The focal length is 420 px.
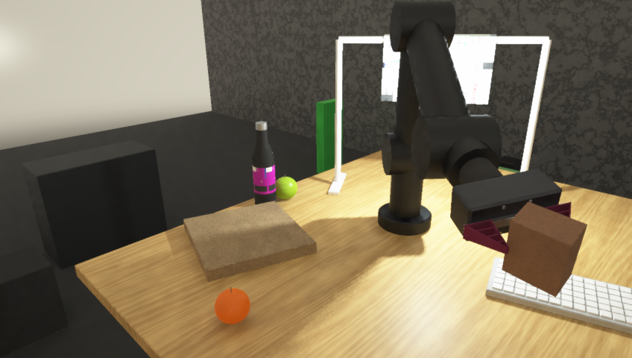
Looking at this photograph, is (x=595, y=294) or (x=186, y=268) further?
(x=186, y=268)

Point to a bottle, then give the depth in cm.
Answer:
(263, 167), 112.3 cm

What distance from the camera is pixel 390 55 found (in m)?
1.136

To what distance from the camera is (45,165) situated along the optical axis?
219.6cm

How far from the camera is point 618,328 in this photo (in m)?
0.699

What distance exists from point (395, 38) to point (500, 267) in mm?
513

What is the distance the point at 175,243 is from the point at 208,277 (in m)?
0.192

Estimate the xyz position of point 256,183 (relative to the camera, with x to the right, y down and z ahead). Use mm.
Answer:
(-160, 13, 1147)

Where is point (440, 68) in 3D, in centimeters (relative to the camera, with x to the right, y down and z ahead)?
(21.6, -19.3, 73.9)

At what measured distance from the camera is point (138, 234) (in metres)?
2.512

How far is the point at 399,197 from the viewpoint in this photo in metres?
1.009

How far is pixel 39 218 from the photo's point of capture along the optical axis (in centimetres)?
228.8

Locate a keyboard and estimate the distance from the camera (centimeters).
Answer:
(570, 300), 75.0 centimeters

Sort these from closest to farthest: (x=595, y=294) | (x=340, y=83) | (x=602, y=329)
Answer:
(x=602, y=329) < (x=595, y=294) < (x=340, y=83)

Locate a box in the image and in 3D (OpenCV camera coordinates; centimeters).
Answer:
(246, 239), at (-15.5, 13.5, 94.4)

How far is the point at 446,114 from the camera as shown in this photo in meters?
0.671

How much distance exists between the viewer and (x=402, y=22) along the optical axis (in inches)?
32.69

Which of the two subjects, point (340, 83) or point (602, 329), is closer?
point (602, 329)

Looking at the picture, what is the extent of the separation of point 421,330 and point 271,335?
0.818ft

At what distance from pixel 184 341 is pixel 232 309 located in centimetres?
9.1
